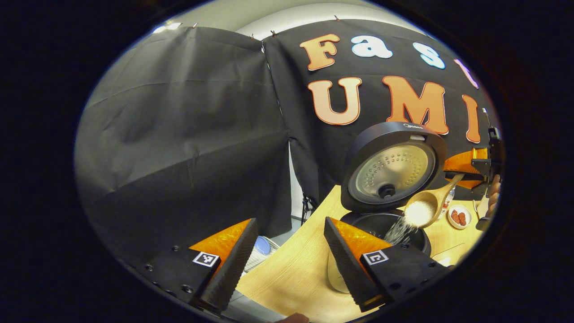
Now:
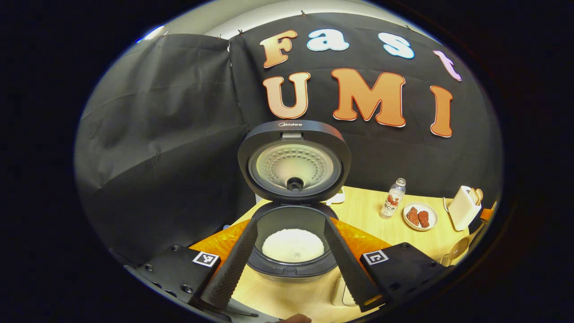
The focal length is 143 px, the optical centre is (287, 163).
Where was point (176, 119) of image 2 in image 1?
[217, 117]
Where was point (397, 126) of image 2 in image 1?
[442, 134]
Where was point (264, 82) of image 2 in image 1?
[310, 86]
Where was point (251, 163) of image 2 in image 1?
[358, 168]
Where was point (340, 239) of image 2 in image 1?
on the gripper
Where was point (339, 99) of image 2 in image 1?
[392, 106]
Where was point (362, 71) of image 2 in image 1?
[409, 79]
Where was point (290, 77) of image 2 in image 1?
[340, 81]
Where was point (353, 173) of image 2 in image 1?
hidden
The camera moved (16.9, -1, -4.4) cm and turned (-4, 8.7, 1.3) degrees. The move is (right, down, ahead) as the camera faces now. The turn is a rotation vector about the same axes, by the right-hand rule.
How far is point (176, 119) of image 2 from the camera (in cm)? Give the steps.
Match in image 1: (217, 117)
Lens distortion: too large to triangulate
Depth by eye ≈ 55.9 cm
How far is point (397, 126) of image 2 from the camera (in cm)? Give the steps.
Match in image 1: (442, 134)
Lens distortion: too large to triangulate
Depth by eye ≈ 49.1 cm
